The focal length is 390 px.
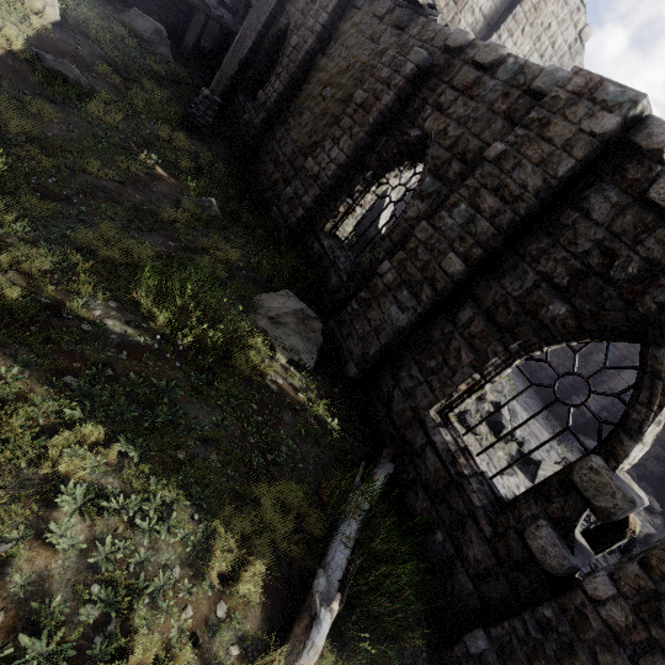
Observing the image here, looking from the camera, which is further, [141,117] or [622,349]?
[622,349]

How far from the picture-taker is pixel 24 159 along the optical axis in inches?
283

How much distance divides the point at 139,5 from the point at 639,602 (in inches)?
946

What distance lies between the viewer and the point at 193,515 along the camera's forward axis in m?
3.94

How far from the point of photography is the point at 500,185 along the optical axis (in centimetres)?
614

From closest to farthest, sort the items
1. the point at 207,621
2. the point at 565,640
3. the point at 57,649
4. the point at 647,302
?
the point at 57,649
the point at 207,621
the point at 565,640
the point at 647,302

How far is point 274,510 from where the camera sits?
4.32 metres

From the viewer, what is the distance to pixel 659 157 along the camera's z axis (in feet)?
16.3

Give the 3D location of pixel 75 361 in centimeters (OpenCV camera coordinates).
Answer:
(-286, 32, 437)

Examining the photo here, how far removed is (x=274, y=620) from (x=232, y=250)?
6342 mm

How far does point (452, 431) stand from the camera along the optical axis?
6.38 meters

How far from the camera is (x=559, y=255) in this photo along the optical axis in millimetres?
5603

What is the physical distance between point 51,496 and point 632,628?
5584 millimetres

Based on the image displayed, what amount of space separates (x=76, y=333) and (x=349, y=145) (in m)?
7.20

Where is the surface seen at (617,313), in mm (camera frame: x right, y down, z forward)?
(3561, -245, 4962)

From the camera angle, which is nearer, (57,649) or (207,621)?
(57,649)

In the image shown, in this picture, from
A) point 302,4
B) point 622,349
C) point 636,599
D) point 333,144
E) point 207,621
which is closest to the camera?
point 207,621

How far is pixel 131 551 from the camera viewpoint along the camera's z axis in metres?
3.43

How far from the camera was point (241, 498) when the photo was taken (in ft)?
14.7

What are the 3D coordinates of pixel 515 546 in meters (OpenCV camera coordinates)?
(2.35, 2.75, 5.20)

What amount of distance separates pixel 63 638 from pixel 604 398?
1883 centimetres

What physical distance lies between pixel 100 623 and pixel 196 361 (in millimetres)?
3044

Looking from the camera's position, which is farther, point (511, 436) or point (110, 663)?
point (511, 436)
